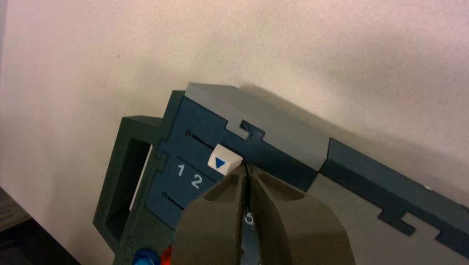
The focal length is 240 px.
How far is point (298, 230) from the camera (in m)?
0.070
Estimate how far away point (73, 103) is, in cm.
34.6
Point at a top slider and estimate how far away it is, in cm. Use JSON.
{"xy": [225, 159], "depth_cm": 14.5}
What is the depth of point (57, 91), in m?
0.358
